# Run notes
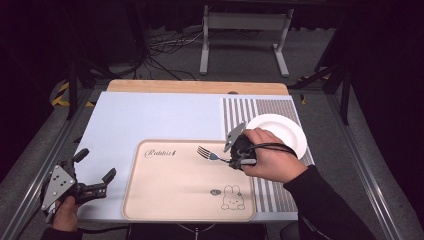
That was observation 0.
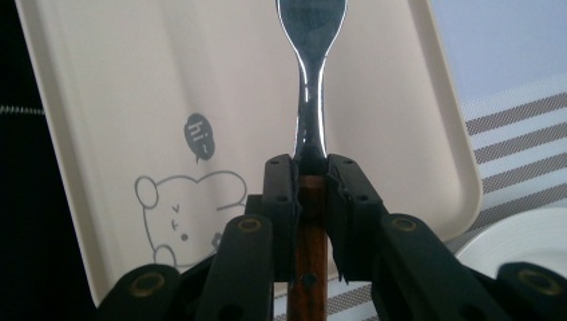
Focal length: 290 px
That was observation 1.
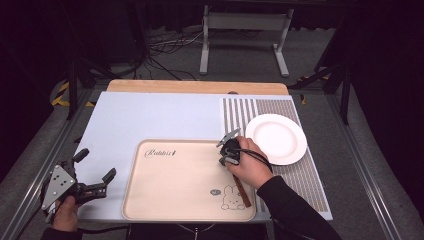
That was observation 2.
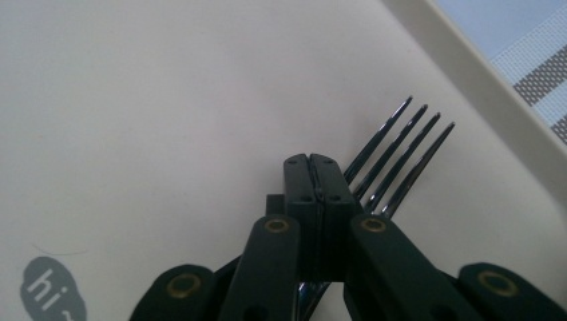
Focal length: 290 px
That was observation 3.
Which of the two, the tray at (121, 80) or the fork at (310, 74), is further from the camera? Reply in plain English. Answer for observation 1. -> That would be the tray.
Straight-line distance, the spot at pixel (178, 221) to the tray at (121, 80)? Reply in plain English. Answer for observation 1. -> I get 4.1 inches.
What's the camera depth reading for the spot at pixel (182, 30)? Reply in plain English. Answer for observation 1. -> 8.0 inches from the camera.
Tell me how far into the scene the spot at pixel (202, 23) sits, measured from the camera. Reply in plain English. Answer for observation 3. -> About 5.1 inches.
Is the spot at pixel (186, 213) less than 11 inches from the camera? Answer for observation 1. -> Yes.
